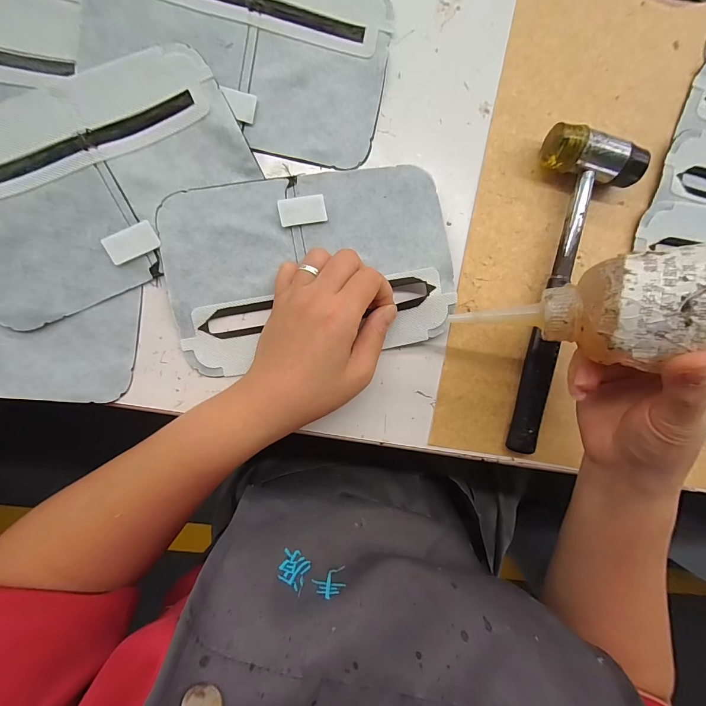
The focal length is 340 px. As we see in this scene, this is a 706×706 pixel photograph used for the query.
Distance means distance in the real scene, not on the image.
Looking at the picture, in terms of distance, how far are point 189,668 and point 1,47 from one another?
35.9 cm

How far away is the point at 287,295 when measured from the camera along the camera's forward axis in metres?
0.23

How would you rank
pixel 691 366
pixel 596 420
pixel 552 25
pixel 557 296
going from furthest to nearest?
pixel 552 25
pixel 596 420
pixel 557 296
pixel 691 366

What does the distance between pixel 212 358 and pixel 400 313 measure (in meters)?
0.14

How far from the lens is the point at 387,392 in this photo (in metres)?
0.26

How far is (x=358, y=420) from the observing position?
0.854ft

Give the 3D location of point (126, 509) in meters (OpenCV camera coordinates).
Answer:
(-0.134, 0.093, 0.204)

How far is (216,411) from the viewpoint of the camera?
0.21m

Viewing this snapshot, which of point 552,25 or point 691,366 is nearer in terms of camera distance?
point 691,366

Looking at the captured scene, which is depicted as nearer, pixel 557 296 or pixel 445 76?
pixel 557 296

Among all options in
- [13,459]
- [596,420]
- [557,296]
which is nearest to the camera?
[557,296]

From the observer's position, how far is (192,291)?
238mm

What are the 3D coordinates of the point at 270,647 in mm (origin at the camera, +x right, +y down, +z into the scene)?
(-35, 125, 146)

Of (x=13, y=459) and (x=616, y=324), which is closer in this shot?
(x=616, y=324)

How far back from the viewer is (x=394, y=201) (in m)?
0.25

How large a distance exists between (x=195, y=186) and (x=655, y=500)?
360 mm

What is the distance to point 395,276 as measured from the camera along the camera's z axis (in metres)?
0.25

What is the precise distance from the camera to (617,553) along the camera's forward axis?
233 mm

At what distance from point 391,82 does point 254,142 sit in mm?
109

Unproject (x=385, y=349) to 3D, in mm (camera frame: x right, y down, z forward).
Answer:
(25, -2, 259)

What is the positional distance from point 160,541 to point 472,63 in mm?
405

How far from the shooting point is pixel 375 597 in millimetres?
180

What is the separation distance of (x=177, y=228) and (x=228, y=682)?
0.25 metres
